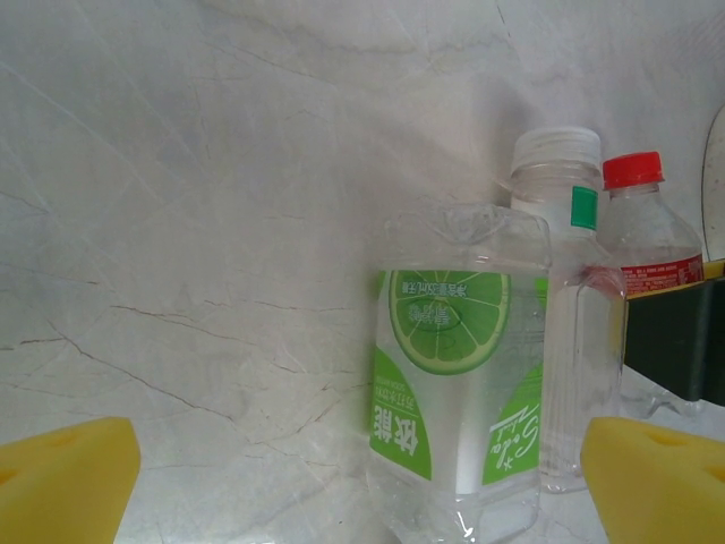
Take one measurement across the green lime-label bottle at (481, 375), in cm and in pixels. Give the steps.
Real size ≈ 6.4 cm
Edges: (372, 370), (542, 378)
Size in the image = √((542 − 372)² + (378 − 370)²) = 170 px
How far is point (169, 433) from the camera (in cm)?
14.3
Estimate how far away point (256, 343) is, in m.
0.160
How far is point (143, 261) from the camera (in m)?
0.139
